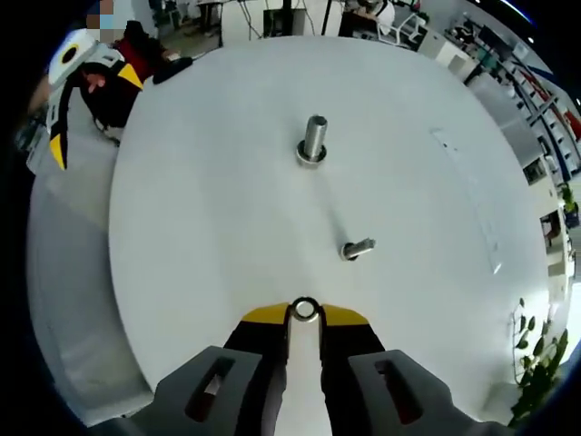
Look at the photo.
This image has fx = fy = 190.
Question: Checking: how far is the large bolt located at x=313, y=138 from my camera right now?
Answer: Approx. 17.7 cm

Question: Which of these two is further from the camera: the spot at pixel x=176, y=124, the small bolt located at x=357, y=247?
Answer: The spot at pixel x=176, y=124

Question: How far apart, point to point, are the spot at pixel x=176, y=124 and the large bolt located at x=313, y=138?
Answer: Approx. 22.6 cm

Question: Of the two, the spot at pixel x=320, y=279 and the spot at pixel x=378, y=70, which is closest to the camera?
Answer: The spot at pixel x=320, y=279

